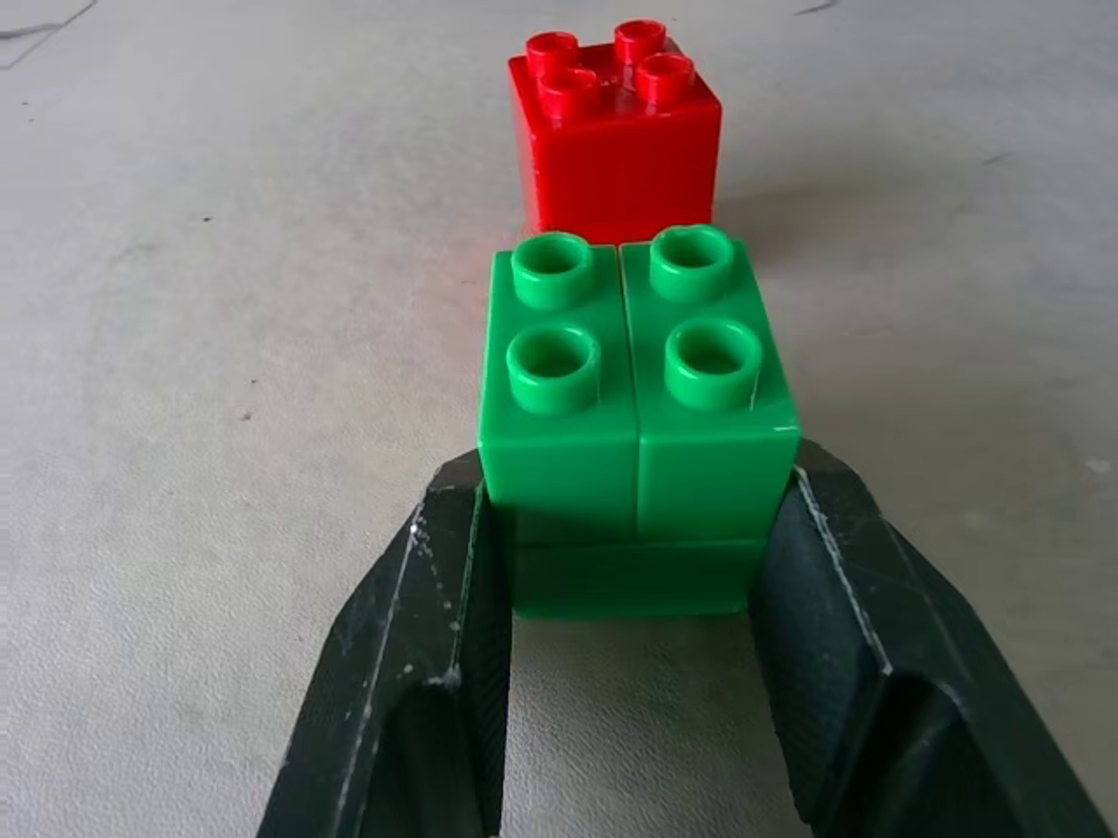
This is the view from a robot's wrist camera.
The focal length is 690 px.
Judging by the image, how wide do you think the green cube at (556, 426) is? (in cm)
1.6cm.

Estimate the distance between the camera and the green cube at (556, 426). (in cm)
7.2cm.

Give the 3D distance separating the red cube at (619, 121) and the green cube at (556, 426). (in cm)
5.8cm.

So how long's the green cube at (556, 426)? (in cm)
4.0cm.

